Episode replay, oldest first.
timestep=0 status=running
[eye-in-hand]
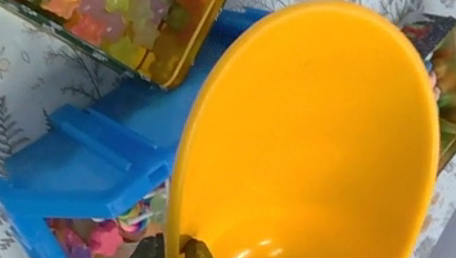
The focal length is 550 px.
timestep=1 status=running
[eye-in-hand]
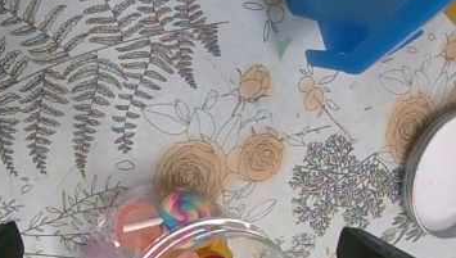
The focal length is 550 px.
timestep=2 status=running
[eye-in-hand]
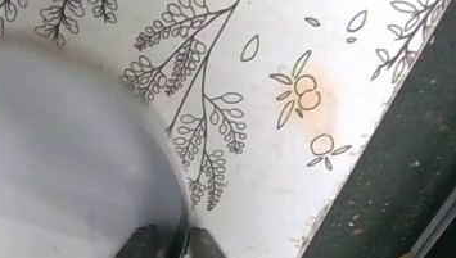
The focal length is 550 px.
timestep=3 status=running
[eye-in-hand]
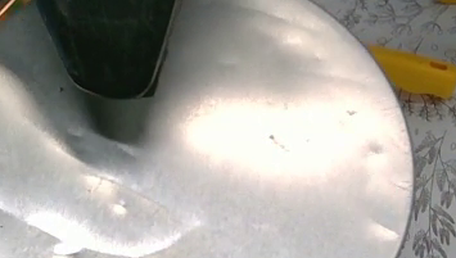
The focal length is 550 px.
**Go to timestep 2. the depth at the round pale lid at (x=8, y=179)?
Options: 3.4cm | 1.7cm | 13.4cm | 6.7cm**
13.4cm

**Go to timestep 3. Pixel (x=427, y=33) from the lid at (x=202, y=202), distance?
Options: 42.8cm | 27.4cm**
42.8cm

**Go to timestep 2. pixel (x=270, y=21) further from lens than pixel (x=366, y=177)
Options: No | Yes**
No

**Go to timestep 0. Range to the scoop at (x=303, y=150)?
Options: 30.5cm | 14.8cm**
14.8cm

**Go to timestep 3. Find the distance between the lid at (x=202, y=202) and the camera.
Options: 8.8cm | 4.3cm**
8.8cm

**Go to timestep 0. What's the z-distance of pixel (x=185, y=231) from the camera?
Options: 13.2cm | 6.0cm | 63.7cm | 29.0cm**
13.2cm

